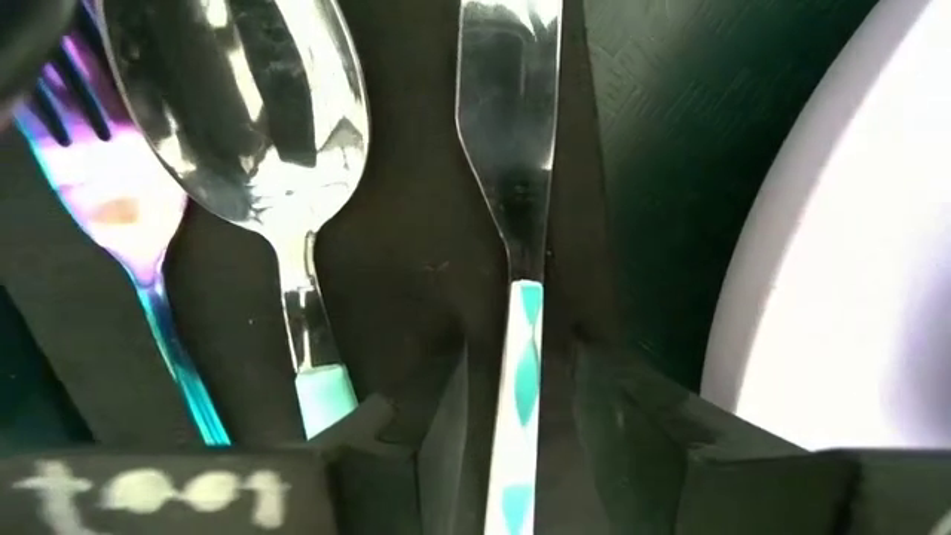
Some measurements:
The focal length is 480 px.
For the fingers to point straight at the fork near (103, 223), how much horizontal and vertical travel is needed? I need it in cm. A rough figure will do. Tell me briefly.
Jog 8 cm left and 3 cm up.

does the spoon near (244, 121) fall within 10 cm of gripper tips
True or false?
true

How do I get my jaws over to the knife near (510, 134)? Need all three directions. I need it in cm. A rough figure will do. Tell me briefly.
Shift 0 cm left, 5 cm up and 0 cm forward.

